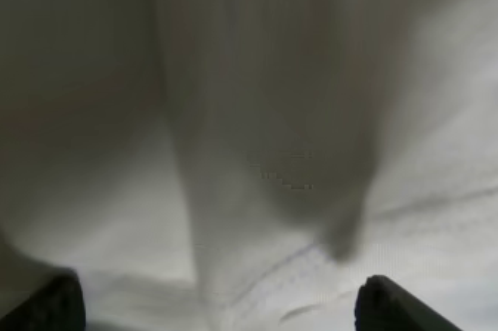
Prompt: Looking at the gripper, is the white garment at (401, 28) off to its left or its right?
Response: right

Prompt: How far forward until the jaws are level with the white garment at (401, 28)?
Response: 22 millimeters

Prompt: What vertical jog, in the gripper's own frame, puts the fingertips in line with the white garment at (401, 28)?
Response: 49 millimeters up

